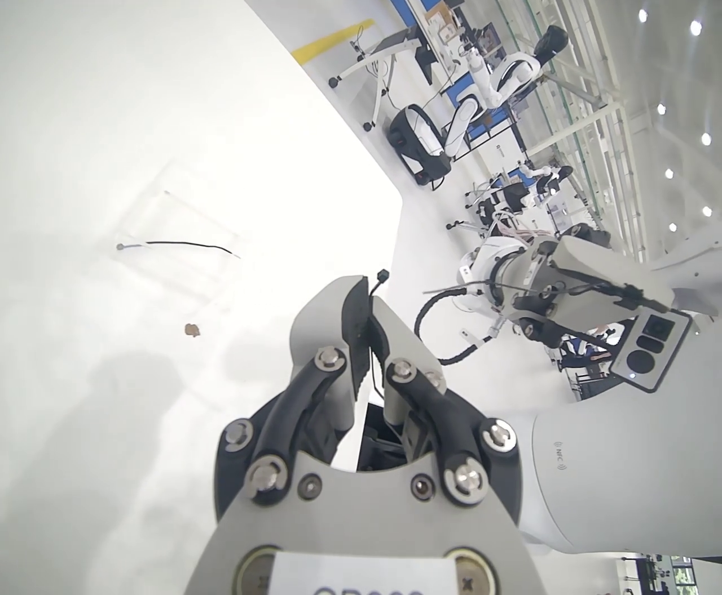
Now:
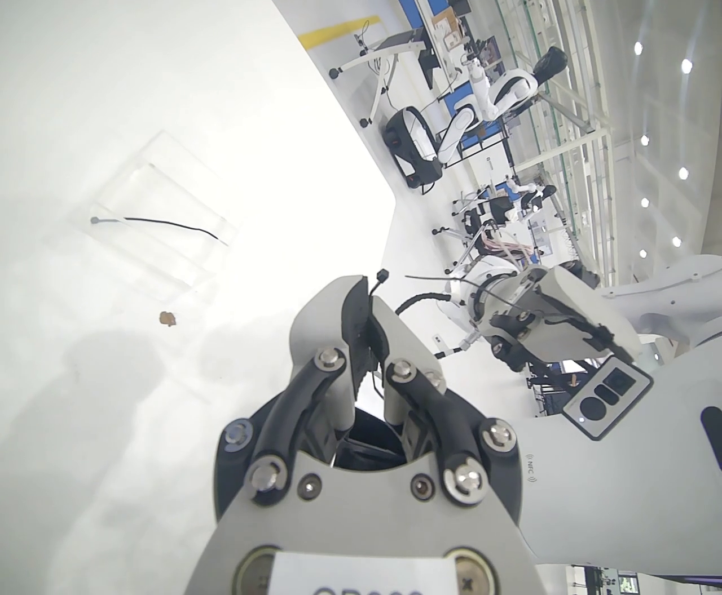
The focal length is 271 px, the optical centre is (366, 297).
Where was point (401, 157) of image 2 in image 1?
[408, 156]
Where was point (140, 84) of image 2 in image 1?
[149, 119]
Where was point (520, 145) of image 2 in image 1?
[531, 128]
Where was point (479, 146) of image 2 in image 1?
[487, 135]
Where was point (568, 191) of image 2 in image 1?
[586, 170]
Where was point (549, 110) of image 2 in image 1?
[557, 90]
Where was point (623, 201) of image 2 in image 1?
[645, 174]
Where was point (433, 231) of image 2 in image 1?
[447, 226]
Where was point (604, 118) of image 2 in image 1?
[616, 91]
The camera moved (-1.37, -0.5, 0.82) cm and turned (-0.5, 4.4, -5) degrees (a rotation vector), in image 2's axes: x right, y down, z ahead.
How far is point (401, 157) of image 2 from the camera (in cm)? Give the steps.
In image 1: (408, 156)
Lens distortion: small
Corrected for the turn = (408, 156) rotated by (0.5, -4.4, 5) degrees = (399, 158)
Shift in x = 399 - 401 = -2 px, too small to triangulate
Estimated depth ≈ 242.4 cm
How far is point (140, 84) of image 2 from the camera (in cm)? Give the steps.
In image 1: (149, 119)
Lens distortion: too large to triangulate
Estimated depth ≈ 24.1 cm
